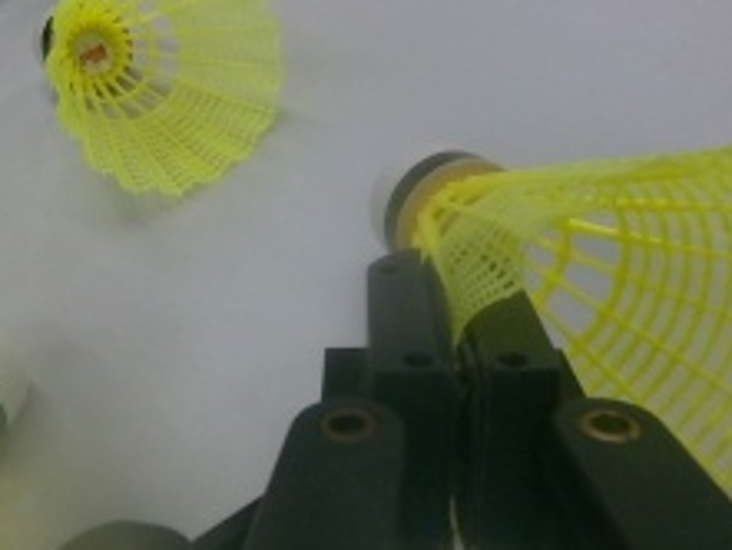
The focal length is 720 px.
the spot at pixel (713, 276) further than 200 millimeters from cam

No

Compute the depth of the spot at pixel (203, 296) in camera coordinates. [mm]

179

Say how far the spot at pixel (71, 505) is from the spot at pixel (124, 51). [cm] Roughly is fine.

14

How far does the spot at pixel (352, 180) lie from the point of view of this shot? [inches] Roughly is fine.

8

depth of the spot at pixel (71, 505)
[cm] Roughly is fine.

15

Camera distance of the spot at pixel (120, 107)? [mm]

216

